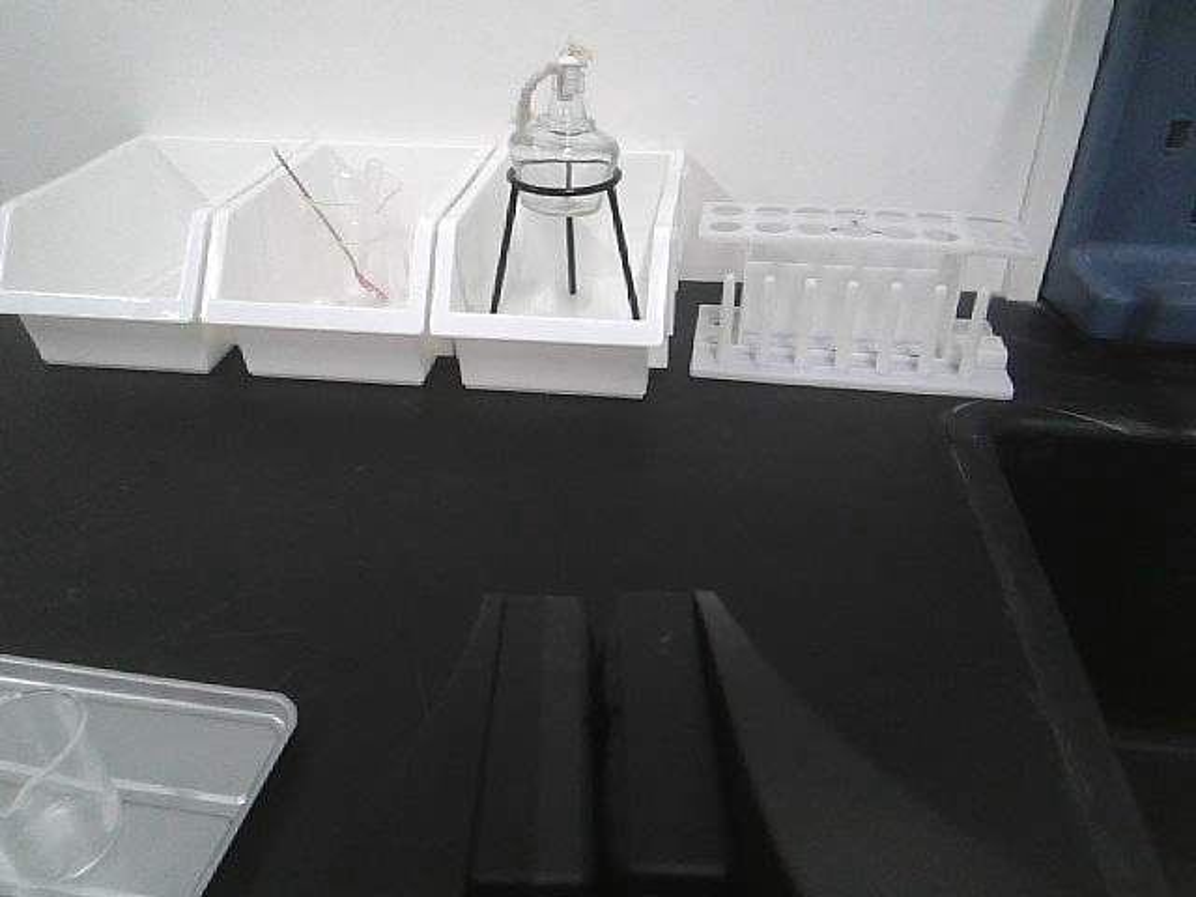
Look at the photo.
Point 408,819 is 0.26 metres above the work surface.
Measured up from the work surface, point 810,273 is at 0.07 metres.
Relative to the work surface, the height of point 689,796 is 0.26 metres.
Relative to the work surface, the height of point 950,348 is 0.02 metres.
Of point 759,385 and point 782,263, point 782,263 is higher.
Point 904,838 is 0.26 metres above the work surface.
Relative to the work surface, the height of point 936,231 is 0.09 metres.
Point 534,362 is 0.03 metres above the work surface.
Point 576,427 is 0.00 metres above the work surface.
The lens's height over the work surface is 0.33 metres.
